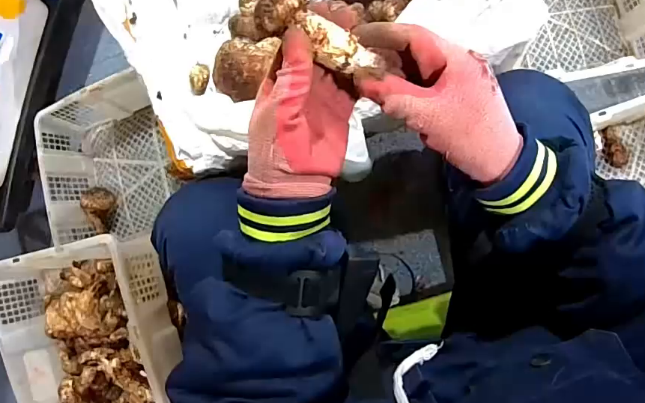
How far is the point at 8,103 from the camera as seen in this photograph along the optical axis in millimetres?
780

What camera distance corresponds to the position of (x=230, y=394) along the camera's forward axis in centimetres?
30.9

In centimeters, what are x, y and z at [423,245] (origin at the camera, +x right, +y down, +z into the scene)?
(19.8, 8.8, 89.2)

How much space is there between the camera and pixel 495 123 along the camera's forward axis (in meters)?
0.288

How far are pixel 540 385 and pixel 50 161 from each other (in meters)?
0.975

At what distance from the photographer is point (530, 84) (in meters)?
0.401

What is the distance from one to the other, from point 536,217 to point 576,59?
0.734 m

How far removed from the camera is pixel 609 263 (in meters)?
0.282

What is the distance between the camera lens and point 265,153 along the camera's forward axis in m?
0.317

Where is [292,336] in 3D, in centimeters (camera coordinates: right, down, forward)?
(-2.1, 9.9, 32.7)

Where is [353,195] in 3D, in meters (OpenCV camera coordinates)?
(0.061, -0.012, 0.903)

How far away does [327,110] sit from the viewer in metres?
0.360

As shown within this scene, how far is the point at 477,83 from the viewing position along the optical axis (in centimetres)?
28.2

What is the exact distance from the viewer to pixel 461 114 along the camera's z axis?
0.289 m
